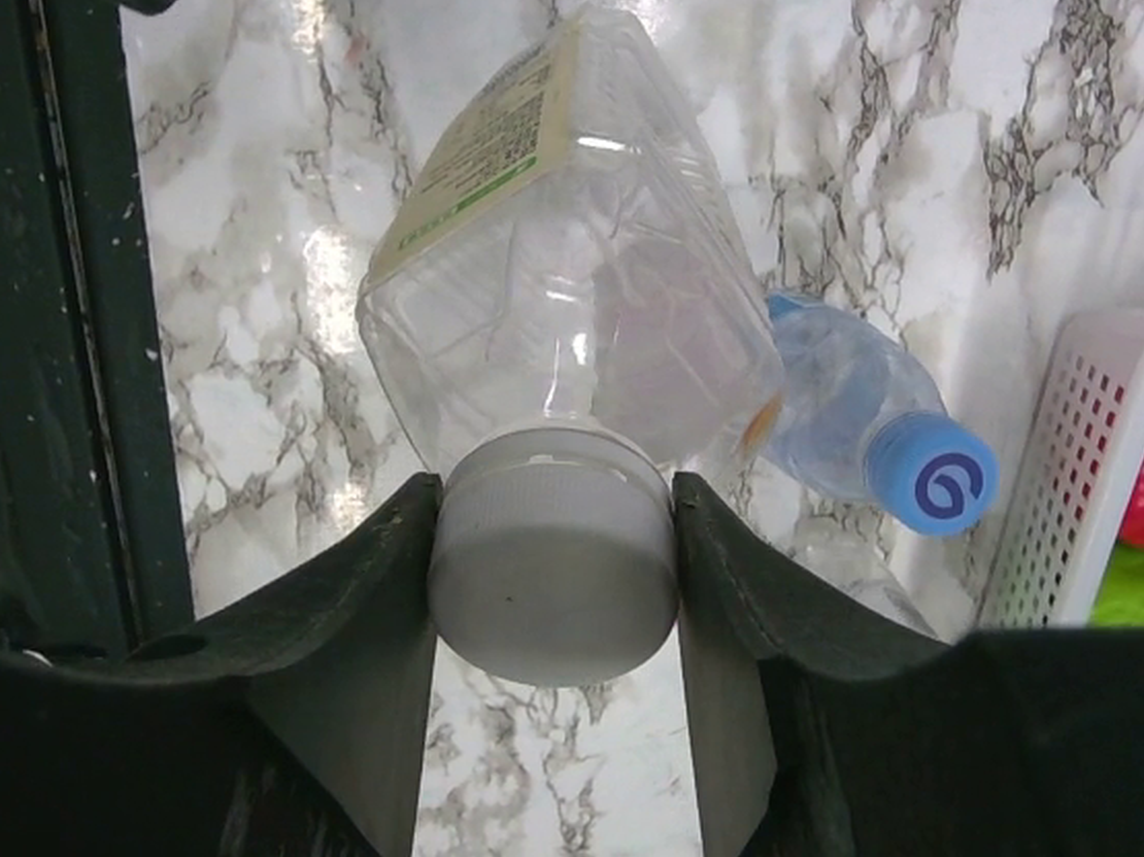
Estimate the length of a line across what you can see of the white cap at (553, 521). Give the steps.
Actual size ≈ 4.3 cm
Endpoints: (553, 419), (553, 687)
Apparent size = 687 − 419 = 268 px
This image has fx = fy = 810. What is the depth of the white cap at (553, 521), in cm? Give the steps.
Depth = focal length × actual size / apparent size = 810 × 4.3 / 268 = 13.0 cm
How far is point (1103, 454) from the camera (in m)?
0.317
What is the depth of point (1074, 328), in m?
0.365
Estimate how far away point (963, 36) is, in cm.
33.6
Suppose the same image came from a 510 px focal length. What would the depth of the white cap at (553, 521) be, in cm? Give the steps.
Depth = focal length × actual size / apparent size = 510 × 4.3 / 268 = 8.2 cm
